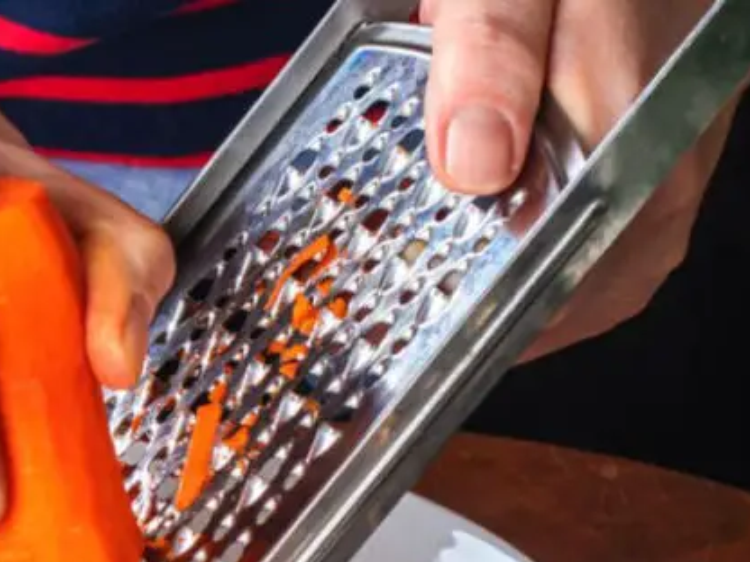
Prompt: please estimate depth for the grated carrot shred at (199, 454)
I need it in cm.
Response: About 65.7 cm

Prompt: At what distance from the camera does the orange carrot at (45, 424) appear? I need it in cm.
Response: About 59.3 cm

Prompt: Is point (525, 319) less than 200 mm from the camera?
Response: No

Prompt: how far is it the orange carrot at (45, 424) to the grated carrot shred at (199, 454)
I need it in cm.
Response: About 7.4 cm

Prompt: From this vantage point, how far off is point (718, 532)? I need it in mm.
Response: About 840 mm

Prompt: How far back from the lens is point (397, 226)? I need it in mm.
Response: About 645 mm

